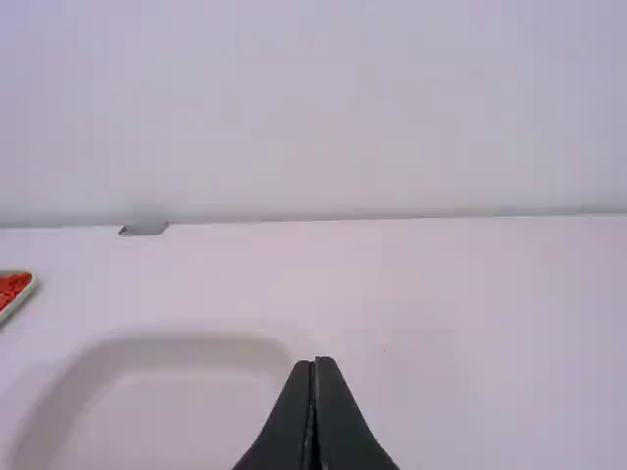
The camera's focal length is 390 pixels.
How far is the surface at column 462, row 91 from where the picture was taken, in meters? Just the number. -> 0.517
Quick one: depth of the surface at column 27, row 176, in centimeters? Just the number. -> 55.9
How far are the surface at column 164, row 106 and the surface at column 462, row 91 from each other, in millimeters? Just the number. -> 405
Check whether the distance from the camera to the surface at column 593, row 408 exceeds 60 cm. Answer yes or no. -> No.
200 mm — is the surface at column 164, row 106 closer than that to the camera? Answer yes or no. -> No.
